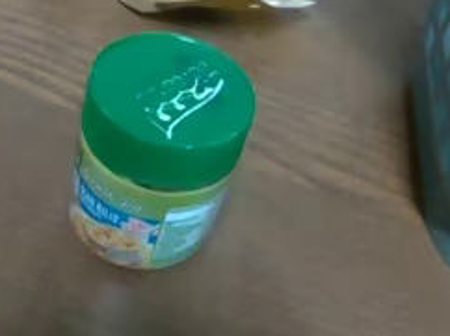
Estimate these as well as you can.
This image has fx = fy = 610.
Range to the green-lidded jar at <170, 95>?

About 9.0 in

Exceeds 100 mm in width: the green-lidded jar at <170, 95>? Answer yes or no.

No

